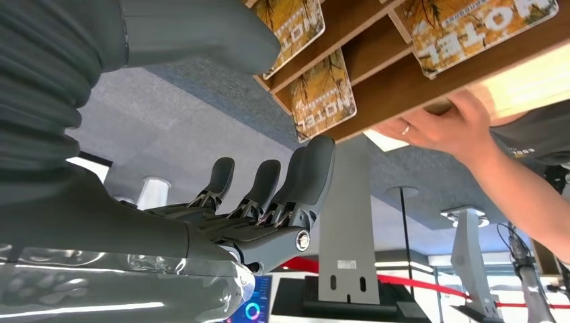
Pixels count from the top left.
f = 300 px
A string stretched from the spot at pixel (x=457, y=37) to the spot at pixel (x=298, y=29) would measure 8.4 cm.
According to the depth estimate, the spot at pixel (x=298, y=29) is 17.6 cm from the camera.
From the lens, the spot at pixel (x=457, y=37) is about 14.8 cm away.
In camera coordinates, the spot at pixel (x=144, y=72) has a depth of 123.8 cm.
